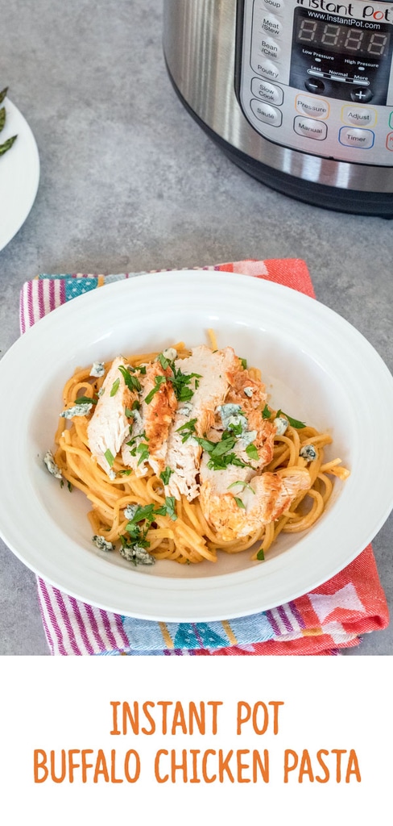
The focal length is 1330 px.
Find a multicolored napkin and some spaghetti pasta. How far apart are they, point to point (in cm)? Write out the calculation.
Multicolored napkin: at (237, 635), depth ~ 85.5 cm
Spaghetti pasta: at (187, 515), depth ~ 86.2 cm
Offset in the image plane ~ 8.4 cm
Depth offset = 86.2 - 85.5 = 0.7 cm
Distance = sqrt(offset in the image plane**2 + depth offset**2) = sqrt(8.4**2 + 0.7**2) = 8.4 cm
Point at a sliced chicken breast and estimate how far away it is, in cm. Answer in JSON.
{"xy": [198, 414], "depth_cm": 86.9}
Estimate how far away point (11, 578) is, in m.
0.895
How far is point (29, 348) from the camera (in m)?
0.916
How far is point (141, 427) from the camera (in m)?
0.872
